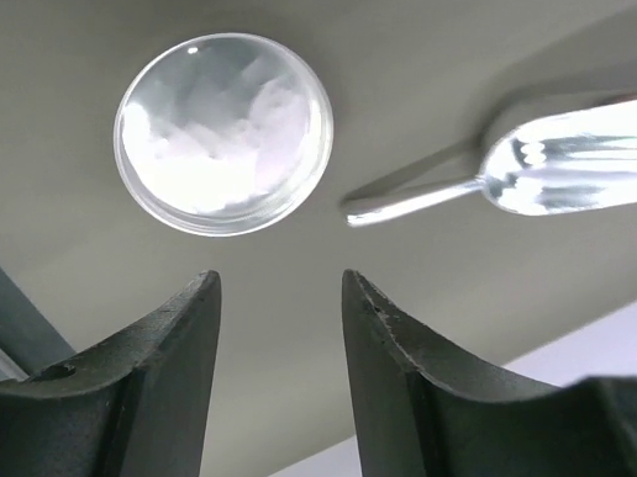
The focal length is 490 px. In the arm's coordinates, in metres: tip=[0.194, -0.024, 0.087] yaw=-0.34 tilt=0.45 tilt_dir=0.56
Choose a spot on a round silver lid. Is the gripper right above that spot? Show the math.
Round silver lid: pixel (225, 123)
Where the gripper would land: (231, 175)
Error right in the image ≈ -0.001 m
Error up in the image ≈ 0.025 m
Image right, in the arm's axes = (cos(yaw), sin(yaw)) = (cos(-0.34), sin(-0.34)) = (0.943, -0.333)
Image up, in the arm's axes = (-sin(yaw), cos(yaw)) = (0.333, 0.943)
Move = error right × image right + error up × image up = -0.001 × (0.943, -0.333) + 0.025 × (0.333, 0.943) = (0.007, 0.024) m
New position = tip + move = (0.194, -0.024) + (0.007, 0.024) = (0.201, 0.000) m
Length of the move = √(0.007² + 0.024²) = 0.025 m
Lined up (within 0.02 m)? 0.025 ≥ 0.02, so no
